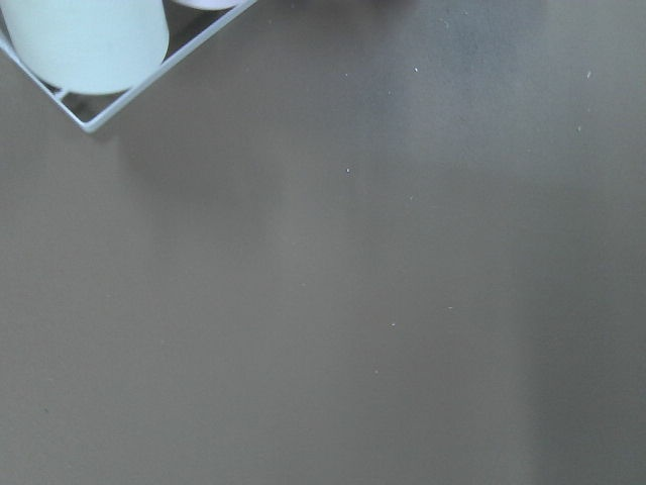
distance from camera to pixel x=68, y=201	12.3 inches
pixel x=502, y=139 depth (from camera)	16.6 inches
sensor-to-pixel x=72, y=142 distance	12.4 inches
pixel x=620, y=81-pixel x=495, y=348 closer to camera	pixel x=495, y=348
pixel x=391, y=367 distance from viewpoint	14.7 inches
pixel x=495, y=34 distance from lens	16.9 inches
